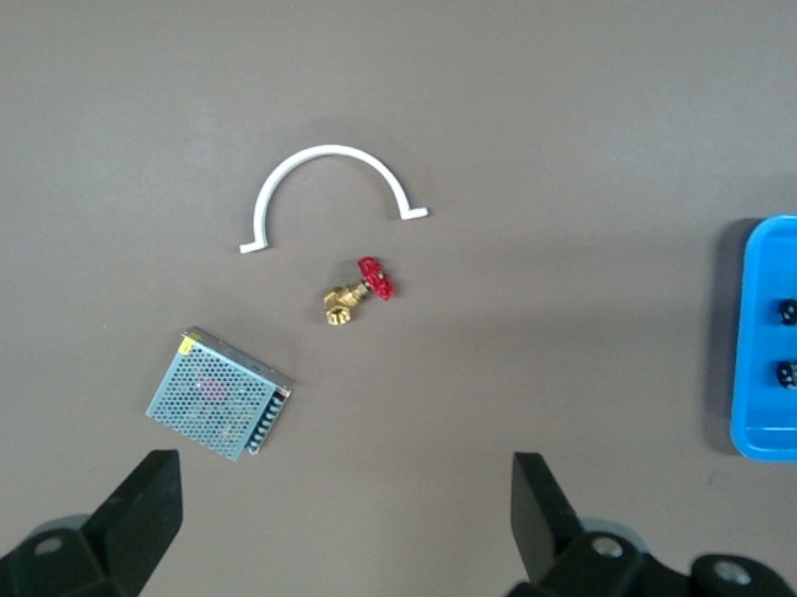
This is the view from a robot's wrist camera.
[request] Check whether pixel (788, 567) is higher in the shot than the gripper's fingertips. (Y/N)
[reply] N
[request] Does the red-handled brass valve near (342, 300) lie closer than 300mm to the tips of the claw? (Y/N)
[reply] N
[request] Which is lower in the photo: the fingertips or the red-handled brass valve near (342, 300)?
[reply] the fingertips
